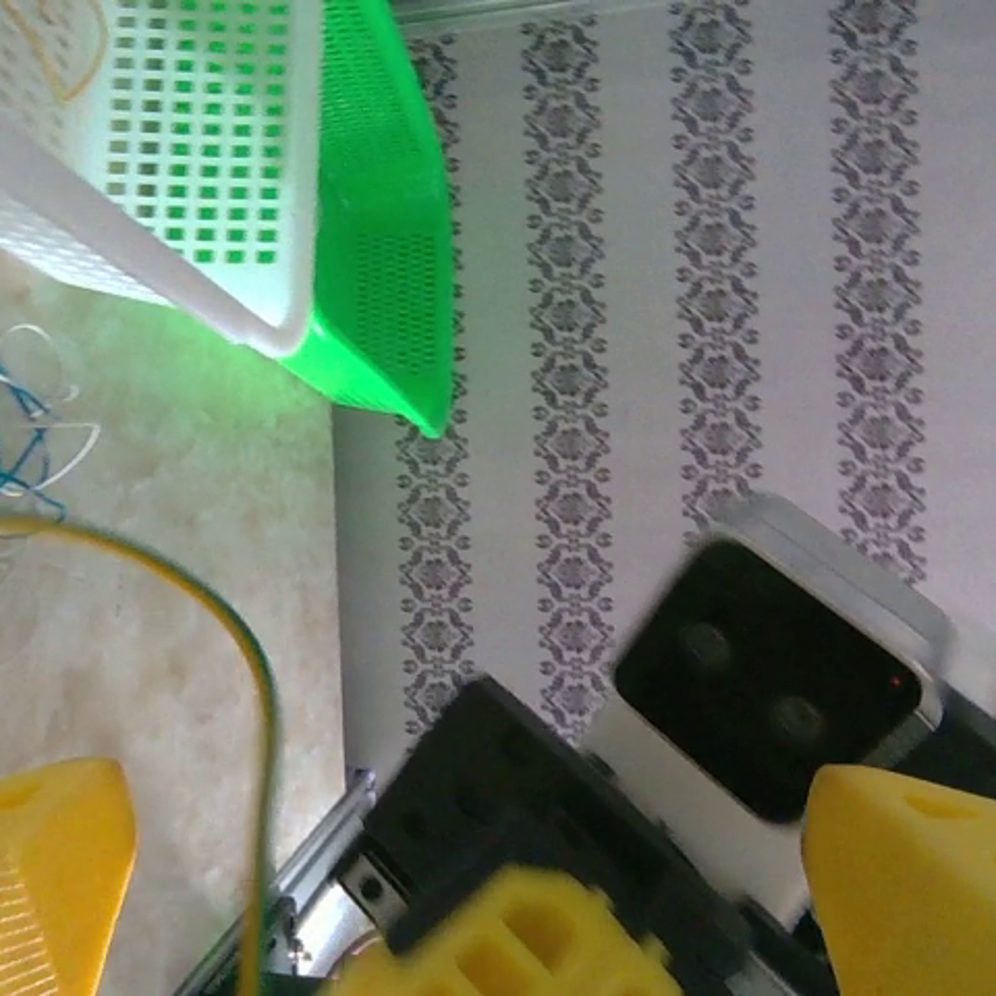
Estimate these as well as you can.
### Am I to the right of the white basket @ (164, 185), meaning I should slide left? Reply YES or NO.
YES.

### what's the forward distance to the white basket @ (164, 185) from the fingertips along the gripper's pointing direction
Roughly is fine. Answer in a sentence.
The along-axis distance from the fingertips to the white basket @ (164, 185) works out to 0.33 m.

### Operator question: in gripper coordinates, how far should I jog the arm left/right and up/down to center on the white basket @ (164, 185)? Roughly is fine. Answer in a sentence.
The in-plane displacement from the gripper axis to the white basket @ (164, 185) amounts to 0.14 m to the left and 0.04 m up.

